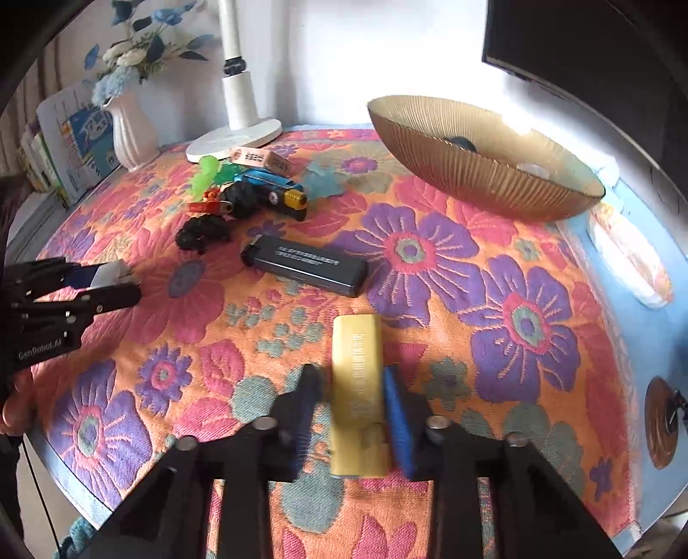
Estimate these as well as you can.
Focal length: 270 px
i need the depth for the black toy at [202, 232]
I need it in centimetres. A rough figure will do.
17 cm
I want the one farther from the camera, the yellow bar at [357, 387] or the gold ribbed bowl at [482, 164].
the gold ribbed bowl
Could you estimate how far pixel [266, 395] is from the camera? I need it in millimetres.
119 mm
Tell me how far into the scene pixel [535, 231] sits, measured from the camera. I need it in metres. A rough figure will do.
0.20 m
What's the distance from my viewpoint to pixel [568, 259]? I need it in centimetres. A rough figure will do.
18 cm
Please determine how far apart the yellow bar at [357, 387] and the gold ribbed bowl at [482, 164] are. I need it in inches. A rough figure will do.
6 in
